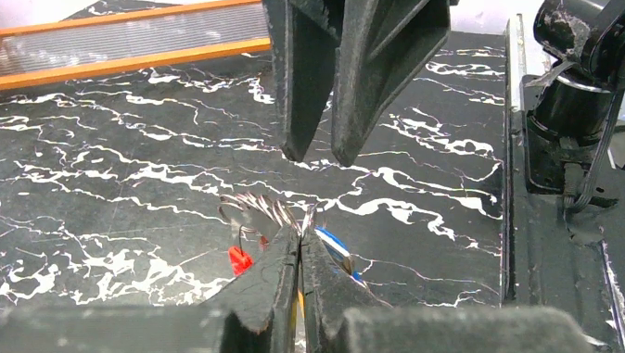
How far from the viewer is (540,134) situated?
1.289ft

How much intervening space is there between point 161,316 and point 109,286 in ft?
0.97

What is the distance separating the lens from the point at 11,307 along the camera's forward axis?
0.27 m

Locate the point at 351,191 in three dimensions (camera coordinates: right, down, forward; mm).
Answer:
(34, 13, 352)

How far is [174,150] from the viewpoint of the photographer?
40.2 centimetres

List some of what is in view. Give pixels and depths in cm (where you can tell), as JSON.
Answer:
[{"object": "thin silver wire keyring", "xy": [259, 208]}, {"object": "black white-veined marble tabletop", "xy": [60, 175], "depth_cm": 37.8}]

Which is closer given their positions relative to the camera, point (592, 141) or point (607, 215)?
point (607, 215)

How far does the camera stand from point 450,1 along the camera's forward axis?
0.17 metres

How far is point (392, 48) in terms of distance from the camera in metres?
0.16

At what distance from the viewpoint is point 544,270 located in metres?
0.29

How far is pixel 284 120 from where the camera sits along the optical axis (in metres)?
0.15

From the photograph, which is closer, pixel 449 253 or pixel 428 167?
pixel 449 253

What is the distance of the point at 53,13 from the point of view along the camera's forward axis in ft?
2.17

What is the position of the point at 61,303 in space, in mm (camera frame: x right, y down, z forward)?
(-178, 90, 276)

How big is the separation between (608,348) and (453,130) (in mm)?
232

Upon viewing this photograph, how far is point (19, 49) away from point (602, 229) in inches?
28.63

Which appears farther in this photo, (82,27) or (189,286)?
(82,27)

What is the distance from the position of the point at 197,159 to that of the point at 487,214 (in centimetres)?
26.7
